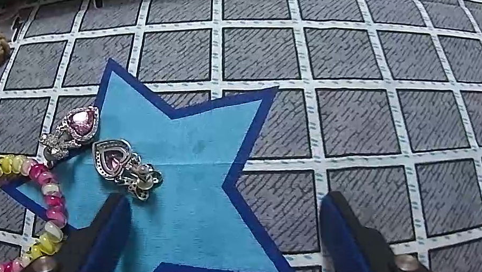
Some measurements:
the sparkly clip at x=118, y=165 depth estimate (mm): 132
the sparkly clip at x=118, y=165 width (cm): 1.6
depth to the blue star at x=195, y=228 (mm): 123
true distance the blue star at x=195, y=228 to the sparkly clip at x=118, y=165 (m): 0.041
